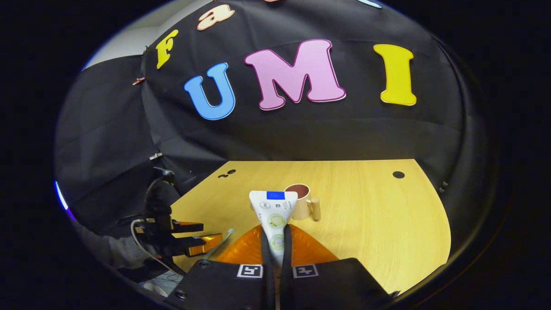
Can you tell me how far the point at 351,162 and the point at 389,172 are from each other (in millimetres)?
198

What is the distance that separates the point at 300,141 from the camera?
2.262ft

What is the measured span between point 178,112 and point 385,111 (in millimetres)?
1096

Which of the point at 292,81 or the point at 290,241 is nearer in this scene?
the point at 290,241

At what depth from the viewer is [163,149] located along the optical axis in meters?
0.865

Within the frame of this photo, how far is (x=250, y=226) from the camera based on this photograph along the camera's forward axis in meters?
0.418

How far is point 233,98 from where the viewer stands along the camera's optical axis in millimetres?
632

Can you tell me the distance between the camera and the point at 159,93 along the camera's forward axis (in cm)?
70.9

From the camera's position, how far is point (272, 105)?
60.8cm

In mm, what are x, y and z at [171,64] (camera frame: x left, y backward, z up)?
(568, -515, 570)

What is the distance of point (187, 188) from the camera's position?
99.0 centimetres

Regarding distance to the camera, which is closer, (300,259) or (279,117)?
(300,259)

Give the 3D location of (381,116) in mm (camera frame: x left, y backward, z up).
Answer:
(-430, -480, 178)

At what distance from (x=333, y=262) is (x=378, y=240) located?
0.339 metres

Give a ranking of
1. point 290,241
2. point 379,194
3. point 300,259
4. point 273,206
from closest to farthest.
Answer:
point 300,259, point 290,241, point 273,206, point 379,194

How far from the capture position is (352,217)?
359 mm

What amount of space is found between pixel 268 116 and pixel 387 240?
681 millimetres

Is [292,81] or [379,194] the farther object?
[292,81]

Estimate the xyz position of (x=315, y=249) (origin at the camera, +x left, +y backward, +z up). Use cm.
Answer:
(-2.8, -8.4, -7.6)

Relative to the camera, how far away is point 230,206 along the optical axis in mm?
532

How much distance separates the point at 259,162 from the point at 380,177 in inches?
25.56

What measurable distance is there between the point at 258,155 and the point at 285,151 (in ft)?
0.546

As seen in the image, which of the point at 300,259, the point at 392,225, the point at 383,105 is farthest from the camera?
the point at 383,105
